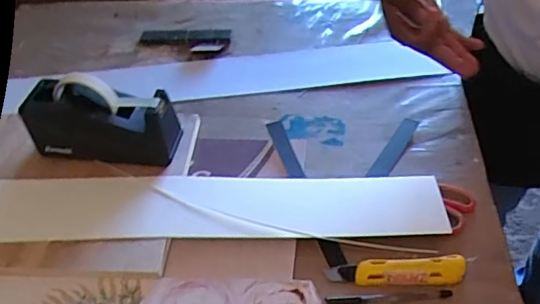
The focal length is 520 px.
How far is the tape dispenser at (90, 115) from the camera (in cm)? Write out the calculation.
Opposite edges: (17, 111), (181, 126)
Physical size across the line of sight: about 23.2 cm
Size in pixels = sqrt((181 - 17)^2 + (126 - 111)^2) = 165 px
Distance from the camera = focal length * physical size / size in pixels = 520 * 23.2 / 165 = 73.1 cm
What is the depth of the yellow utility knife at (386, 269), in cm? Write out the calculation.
Opposite edges: (325, 277), (465, 268)
Physical size across the line of sight: about 16.5 cm
Size in pixels = sqrt((465 - 325)^2 + (277 - 268)^2) = 140 px
Distance from the camera = focal length * physical size / size in pixels = 520 * 16.5 / 140 = 61.3 cm
